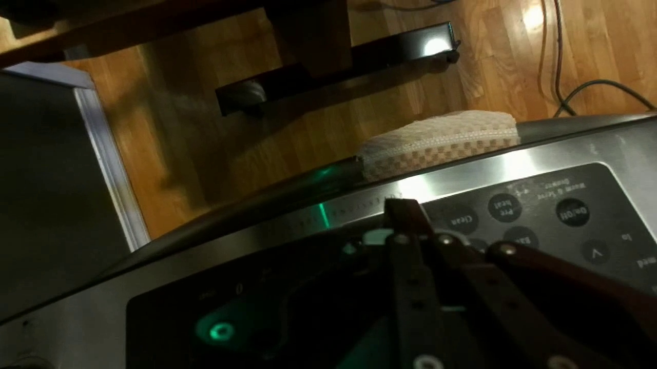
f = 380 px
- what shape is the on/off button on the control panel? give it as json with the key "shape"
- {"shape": "round"}
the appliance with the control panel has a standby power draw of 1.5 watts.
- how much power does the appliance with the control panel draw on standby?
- it draws 1.5 watts on standby.
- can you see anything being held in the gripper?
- no, i can't see anything held in the gripper.
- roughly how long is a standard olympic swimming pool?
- an olympic swimming pool is 50 metres long.
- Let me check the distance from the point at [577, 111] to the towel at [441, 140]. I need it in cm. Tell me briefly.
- Roughly 88.7 cm.
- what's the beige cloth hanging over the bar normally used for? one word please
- drying
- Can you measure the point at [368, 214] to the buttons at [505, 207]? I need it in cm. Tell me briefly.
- Best guess: 8.0 cm.
